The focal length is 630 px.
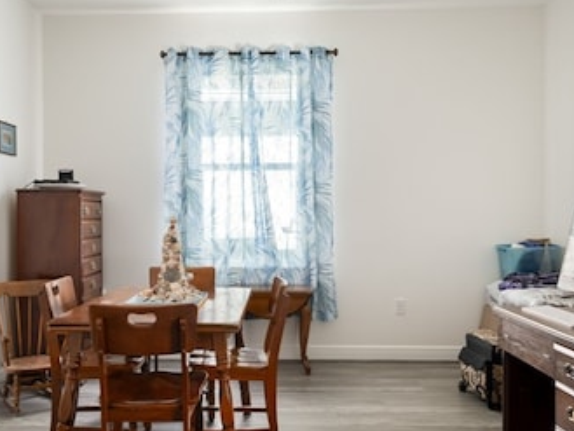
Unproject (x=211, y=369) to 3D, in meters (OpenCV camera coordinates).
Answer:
(-0.36, 0.73, 2.96)

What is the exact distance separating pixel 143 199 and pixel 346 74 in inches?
77.4

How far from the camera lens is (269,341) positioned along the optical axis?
310 centimetres

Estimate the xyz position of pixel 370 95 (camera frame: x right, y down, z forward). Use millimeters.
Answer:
(674, -988, 5276)

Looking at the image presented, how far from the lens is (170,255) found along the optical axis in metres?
3.24

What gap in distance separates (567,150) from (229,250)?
267cm

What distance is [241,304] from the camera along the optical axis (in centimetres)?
332

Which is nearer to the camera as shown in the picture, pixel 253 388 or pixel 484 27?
pixel 253 388

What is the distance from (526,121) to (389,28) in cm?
133

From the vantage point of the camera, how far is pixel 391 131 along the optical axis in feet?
17.4

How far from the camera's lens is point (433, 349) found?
526 centimetres

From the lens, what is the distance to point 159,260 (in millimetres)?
5160

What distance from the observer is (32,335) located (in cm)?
416

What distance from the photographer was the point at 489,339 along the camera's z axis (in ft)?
14.1

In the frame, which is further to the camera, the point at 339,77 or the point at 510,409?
the point at 339,77

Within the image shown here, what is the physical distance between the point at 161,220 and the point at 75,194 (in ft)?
3.03

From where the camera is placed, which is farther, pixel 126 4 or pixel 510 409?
pixel 126 4

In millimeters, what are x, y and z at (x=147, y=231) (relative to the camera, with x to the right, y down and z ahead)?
(-1168, 131, 5168)

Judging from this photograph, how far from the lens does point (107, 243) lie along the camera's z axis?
515 centimetres

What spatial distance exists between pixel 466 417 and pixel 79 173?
346cm

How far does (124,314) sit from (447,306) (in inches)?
138

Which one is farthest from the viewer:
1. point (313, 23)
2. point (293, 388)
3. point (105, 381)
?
point (313, 23)

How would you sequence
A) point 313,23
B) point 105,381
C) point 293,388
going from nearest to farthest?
point 105,381 → point 293,388 → point 313,23
